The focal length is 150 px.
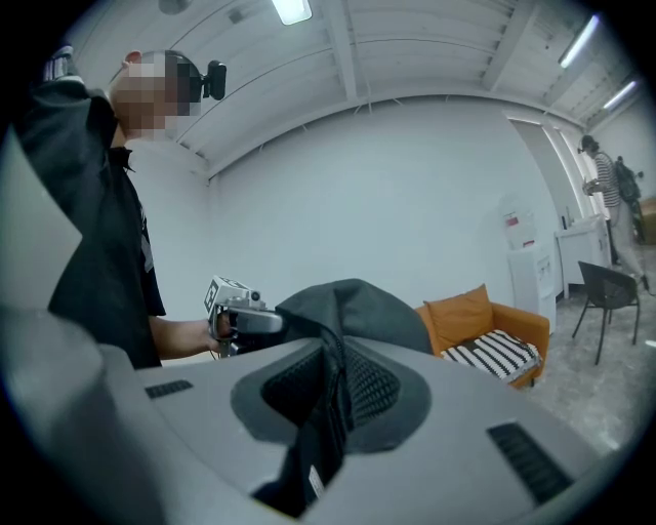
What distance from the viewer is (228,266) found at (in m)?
1.374

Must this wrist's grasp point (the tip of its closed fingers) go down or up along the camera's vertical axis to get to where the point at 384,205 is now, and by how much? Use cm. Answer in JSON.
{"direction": "up", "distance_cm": 47.2}

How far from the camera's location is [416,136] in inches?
42.81

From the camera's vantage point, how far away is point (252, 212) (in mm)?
1351

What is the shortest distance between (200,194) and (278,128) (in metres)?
1.061

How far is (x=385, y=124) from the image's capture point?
1.145 meters

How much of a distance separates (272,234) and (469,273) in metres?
1.662

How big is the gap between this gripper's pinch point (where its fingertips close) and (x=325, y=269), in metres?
1.085

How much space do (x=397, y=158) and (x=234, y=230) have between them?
1652 millimetres

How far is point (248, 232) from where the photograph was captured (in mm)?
1346

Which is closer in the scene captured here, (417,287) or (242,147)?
(417,287)

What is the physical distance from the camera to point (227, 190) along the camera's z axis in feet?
4.739

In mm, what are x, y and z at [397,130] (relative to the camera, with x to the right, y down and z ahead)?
(608, -1197, 1124)

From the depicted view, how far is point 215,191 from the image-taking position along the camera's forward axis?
143.7 cm

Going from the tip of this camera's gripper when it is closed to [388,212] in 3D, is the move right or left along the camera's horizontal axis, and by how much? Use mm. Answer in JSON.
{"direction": "right", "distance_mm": 446}

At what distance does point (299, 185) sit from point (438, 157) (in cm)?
125.3

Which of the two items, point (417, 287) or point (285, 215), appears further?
point (285, 215)

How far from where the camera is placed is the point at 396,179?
1114mm

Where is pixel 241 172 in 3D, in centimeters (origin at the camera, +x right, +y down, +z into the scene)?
(-98.5, -95.1, 141.9)

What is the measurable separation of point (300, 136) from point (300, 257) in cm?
122.4

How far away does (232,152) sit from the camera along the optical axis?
1.260 m

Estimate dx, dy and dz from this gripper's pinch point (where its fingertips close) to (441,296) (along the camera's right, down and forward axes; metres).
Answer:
(0.827, 0.225, 0.893)

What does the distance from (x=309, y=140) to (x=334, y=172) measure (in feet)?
1.597

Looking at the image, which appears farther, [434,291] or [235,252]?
[235,252]

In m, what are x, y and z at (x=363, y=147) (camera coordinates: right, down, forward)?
(0.281, -0.996, 1.177)
